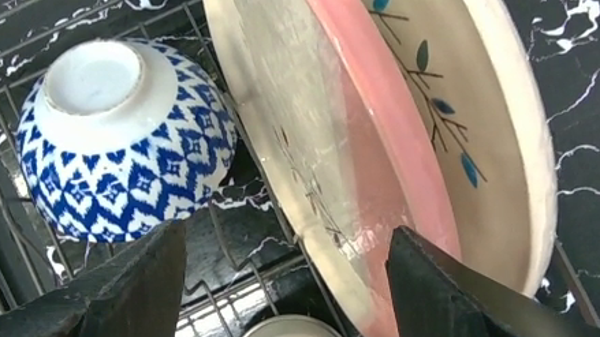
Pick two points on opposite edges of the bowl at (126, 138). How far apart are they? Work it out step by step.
Actual size: about 9.9 cm
Edge pixels: (25, 177), (217, 94)
Size in pixels = sqrt((217 - 25)^2 + (177 - 94)^2) = 209 px
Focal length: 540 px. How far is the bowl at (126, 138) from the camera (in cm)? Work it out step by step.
Distance = focal length * actual size / size in pixels = 540 * 9.9 / 209 = 25.6 cm
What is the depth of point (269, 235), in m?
0.338
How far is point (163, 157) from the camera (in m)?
0.244
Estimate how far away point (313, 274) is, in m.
0.334
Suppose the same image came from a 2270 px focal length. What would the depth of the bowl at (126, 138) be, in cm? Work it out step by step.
Distance = focal length * actual size / size in pixels = 2270 * 9.9 / 209 = 107.5 cm
